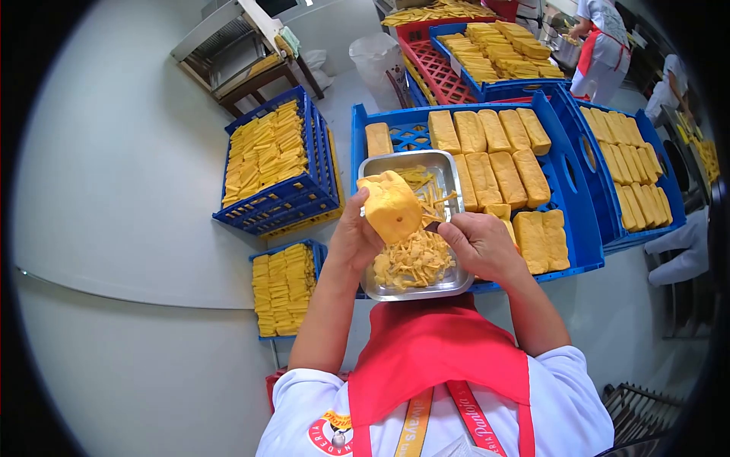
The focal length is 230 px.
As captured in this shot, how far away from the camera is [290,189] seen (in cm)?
110.7

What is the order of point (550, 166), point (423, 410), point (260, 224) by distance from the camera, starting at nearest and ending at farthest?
1. point (423, 410)
2. point (550, 166)
3. point (260, 224)

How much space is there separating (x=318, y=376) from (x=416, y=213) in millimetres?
277

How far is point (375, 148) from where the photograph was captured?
54.4 cm

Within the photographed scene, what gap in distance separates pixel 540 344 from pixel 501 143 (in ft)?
1.49

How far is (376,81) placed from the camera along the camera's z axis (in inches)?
48.64

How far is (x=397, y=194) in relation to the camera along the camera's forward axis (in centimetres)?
29.4

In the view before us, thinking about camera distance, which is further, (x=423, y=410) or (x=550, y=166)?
(x=550, y=166)

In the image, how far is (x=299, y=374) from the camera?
293 mm

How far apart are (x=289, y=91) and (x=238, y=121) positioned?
1.438 ft

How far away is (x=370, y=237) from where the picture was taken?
37.4 cm

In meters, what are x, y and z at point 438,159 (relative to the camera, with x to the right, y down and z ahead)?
(0.152, -0.169, 0.492)

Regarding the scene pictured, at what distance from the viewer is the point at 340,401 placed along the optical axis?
0.24 metres

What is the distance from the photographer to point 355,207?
32.3 cm

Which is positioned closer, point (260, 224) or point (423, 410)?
point (423, 410)

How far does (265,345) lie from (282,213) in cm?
85.3

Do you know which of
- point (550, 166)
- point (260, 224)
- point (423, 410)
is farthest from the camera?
point (260, 224)

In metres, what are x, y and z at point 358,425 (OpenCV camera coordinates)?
(-0.013, 0.198, 0.183)

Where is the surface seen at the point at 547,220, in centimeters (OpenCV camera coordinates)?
(39.0, -3.2, 40.8)

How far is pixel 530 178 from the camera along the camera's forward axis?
17.15 inches

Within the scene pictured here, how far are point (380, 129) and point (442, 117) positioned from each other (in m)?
0.17

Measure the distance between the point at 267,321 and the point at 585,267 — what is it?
1.48m
